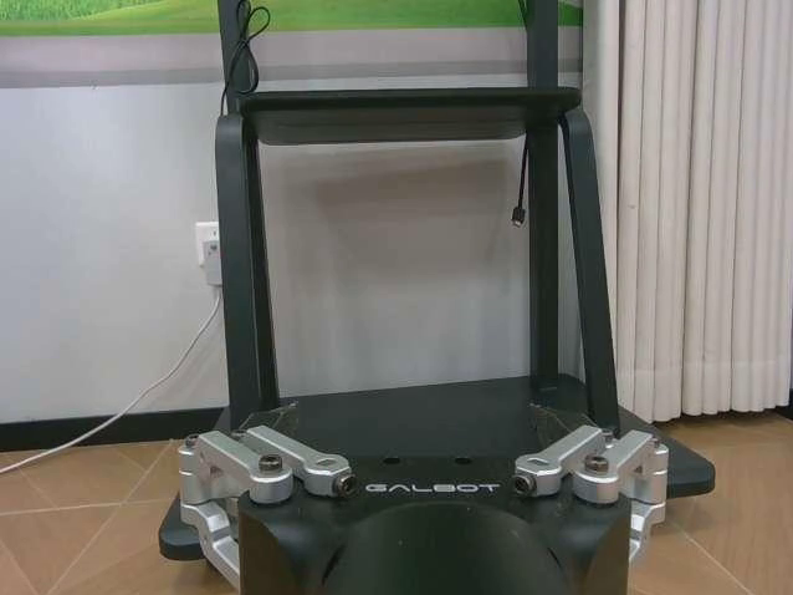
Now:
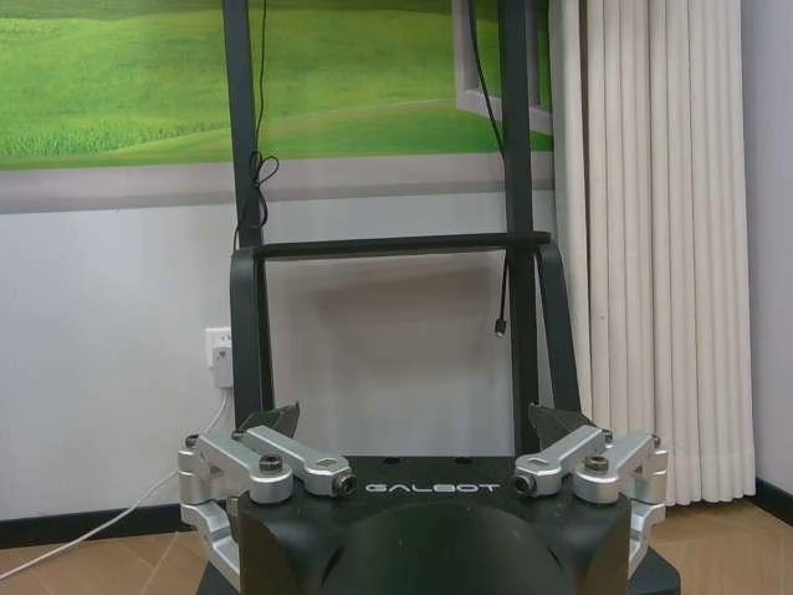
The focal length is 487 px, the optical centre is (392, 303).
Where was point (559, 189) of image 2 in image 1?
[589, 66]
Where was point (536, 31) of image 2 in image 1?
out of view
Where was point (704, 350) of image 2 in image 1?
[743, 247]
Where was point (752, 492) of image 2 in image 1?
[785, 402]
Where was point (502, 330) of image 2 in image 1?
[520, 219]
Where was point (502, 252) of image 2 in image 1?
[521, 137]
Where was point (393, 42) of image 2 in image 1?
out of view
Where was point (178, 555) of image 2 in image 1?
[171, 460]
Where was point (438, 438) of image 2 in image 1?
[447, 347]
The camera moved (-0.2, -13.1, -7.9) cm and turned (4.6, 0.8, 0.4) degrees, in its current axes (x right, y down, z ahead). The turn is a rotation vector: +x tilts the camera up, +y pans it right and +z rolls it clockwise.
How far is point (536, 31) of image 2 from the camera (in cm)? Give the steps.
Match in image 1: out of view, so can't triangulate
Estimated depth ~ 102.6 cm
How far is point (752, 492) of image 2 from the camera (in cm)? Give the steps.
Match in image 1: (785, 402)
Lens distortion: small
With the camera's turn undone = (785, 402) rotated by (-4.6, -0.8, -0.4) degrees = (782, 439)
Shift in y = 439 - 492 = -53 px
Pixels from centre = 439 - 303 = 136 px
Depth = (focal length * move down - pixels from centre * move ahead) / shift = (487 * (-13.1) - 136 * (-7.9)) / (-53) = (-6379.7 - (-1074.4)) / (-53) = -5305.3 / (-53) = 100.1 cm
